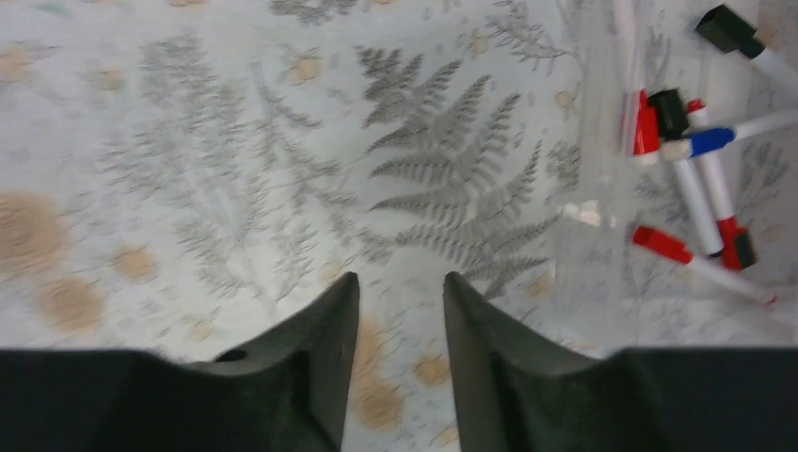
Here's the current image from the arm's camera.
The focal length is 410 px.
### Do you know how wide the black cap near [666, 101] is?
about 1.5 cm

